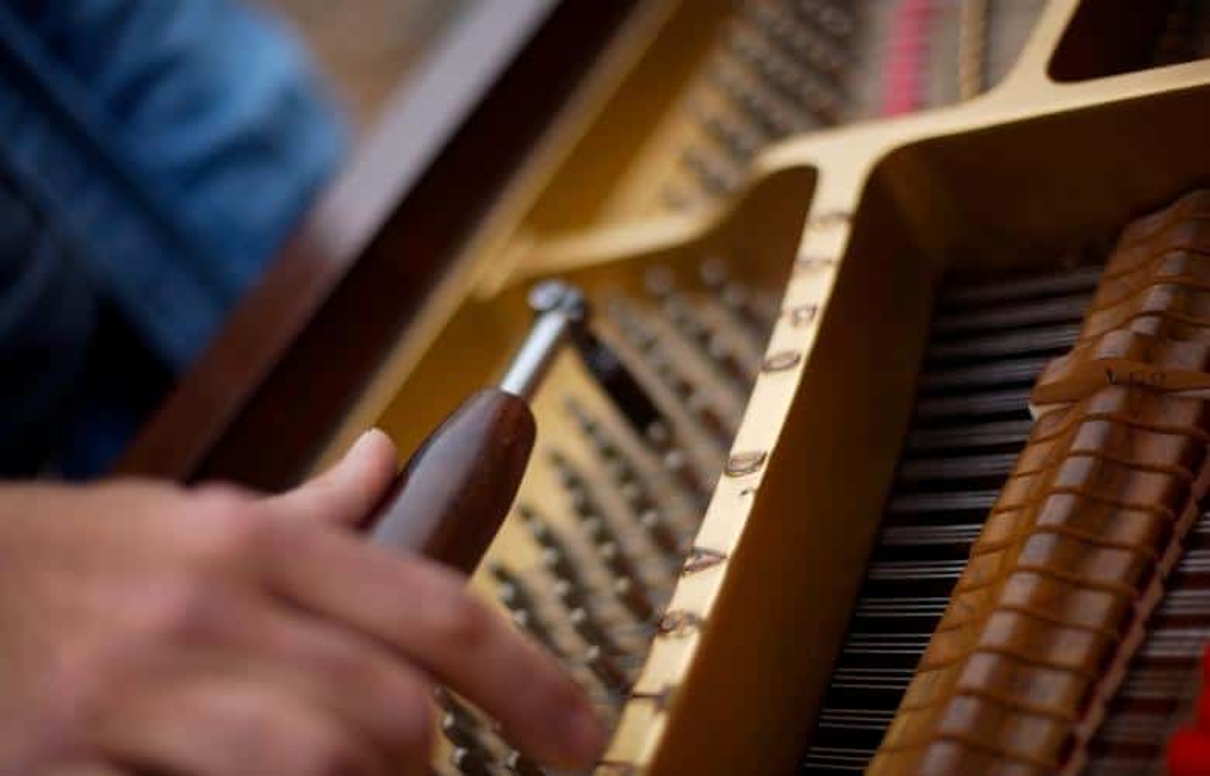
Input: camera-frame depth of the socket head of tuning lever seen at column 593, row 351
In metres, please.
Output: 0.741
